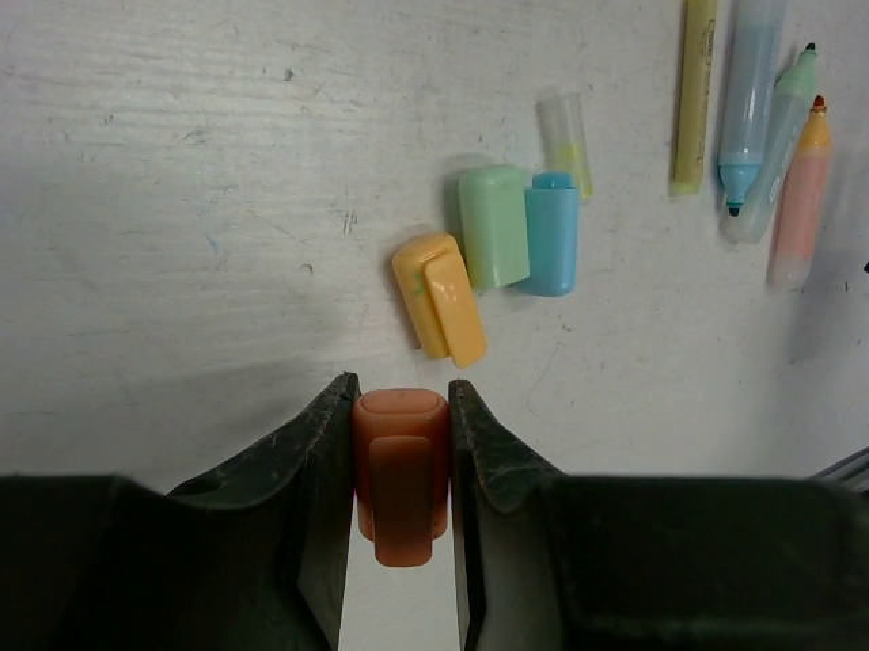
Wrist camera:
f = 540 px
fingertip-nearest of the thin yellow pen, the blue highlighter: the blue highlighter
